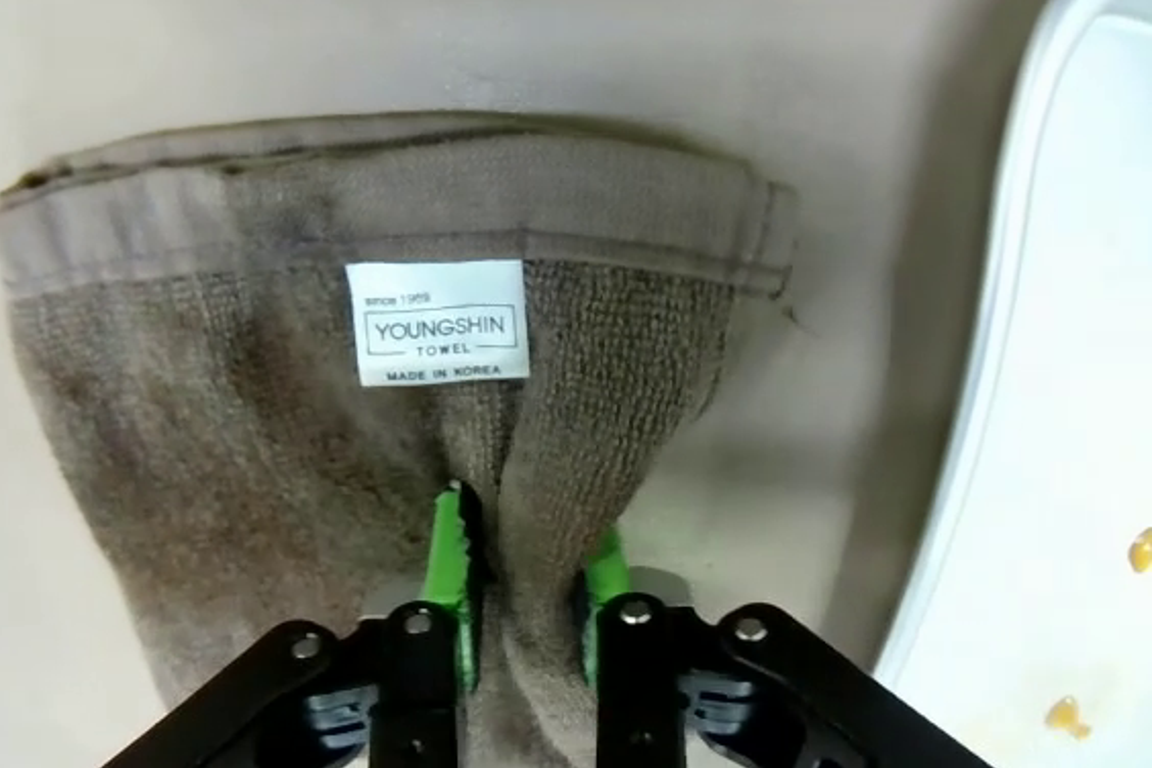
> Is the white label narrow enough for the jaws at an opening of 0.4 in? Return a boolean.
False
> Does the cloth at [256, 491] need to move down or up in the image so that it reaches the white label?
up
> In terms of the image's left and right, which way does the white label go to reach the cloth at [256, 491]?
left
